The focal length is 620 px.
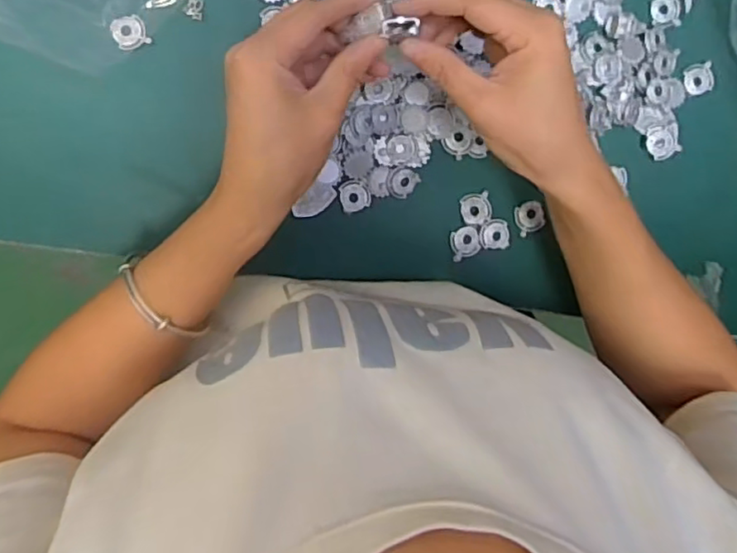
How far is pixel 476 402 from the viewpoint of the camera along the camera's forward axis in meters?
0.267

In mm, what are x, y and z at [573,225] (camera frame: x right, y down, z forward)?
(113, -30, 354)

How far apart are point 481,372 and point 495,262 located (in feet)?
0.605

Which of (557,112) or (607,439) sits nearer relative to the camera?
(607,439)

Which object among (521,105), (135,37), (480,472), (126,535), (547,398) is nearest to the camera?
(126,535)

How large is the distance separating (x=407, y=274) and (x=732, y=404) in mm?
197

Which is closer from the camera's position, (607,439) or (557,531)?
(557,531)

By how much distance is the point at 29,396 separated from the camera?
348mm

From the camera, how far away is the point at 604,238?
1.148 ft

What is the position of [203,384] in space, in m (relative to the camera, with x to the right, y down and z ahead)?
(-0.071, 0.045, 0.271)

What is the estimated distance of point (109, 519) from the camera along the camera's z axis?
0.230m

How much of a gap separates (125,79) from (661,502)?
0.356 meters

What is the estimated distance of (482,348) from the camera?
285 mm

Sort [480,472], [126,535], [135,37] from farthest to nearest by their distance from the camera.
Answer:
[135,37] > [480,472] > [126,535]

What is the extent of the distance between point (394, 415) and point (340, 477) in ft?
0.109

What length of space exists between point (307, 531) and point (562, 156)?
0.207 metres

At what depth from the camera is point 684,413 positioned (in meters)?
0.368

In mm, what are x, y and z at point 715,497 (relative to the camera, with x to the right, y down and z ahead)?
(127, 79, 255)

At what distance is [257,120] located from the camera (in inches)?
11.21

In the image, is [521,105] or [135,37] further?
[135,37]

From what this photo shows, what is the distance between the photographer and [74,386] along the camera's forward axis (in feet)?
1.140

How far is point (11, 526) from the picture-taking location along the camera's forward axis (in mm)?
267

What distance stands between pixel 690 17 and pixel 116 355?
0.442m
